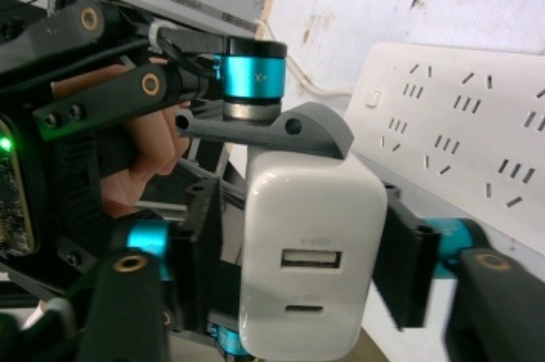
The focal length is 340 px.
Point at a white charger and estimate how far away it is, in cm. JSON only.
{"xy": [317, 195], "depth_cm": 5.1}
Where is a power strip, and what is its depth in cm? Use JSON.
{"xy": [464, 115], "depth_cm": 19.3}
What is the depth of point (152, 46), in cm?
7.3
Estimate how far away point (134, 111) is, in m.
0.07
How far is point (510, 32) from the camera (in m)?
0.20
